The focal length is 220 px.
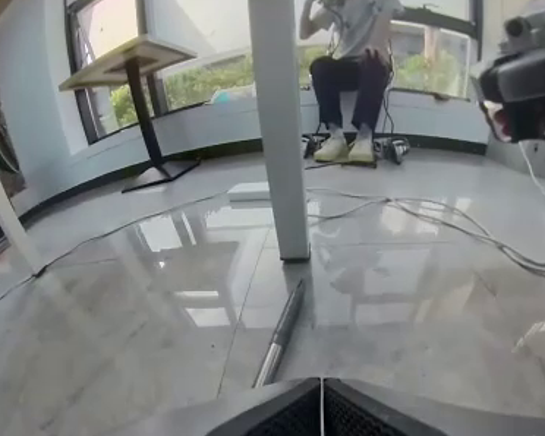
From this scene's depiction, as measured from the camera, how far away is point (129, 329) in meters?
0.30

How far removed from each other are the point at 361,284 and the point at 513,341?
0.761 feet

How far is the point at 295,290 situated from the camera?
0.994 ft

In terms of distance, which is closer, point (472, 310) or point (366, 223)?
point (472, 310)

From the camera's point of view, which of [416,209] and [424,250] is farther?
[416,209]

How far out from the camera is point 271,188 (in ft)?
1.09

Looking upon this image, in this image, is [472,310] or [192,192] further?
[192,192]

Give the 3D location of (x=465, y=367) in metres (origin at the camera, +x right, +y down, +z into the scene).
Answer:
(0.210, 0.155, 0.147)

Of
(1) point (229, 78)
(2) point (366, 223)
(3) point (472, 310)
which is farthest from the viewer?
(1) point (229, 78)

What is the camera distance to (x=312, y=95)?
1263 millimetres

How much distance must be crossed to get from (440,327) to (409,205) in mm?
381

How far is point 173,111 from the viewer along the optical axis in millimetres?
1470

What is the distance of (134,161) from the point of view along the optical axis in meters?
1.67

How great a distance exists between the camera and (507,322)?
173 millimetres

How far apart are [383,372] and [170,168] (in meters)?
1.37

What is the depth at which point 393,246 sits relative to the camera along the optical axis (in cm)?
37.1

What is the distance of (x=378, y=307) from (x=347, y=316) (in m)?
0.05

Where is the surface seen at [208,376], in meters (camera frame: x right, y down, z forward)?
(-0.082, 0.179, 0.214)

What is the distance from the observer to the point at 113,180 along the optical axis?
1.76m

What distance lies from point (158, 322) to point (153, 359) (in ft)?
0.21

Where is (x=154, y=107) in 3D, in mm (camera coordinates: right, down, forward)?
(-920, -887, 1671)

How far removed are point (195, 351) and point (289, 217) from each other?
0.777 ft

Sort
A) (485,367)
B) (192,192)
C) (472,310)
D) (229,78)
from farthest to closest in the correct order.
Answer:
(229,78)
(192,192)
(472,310)
(485,367)
